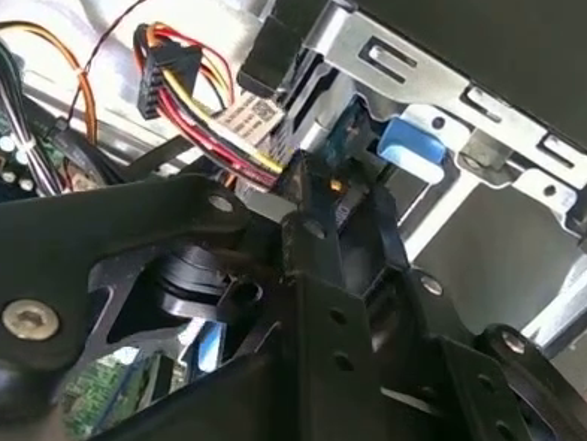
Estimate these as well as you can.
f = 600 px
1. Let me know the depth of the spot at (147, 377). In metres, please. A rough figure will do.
about 0.34m
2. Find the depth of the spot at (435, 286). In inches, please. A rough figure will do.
about 5in
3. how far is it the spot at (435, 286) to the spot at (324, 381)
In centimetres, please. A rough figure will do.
about 6cm
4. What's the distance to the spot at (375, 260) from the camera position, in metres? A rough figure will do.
about 0.13m
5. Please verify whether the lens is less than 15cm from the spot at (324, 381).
yes
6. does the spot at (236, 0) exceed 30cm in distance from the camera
no
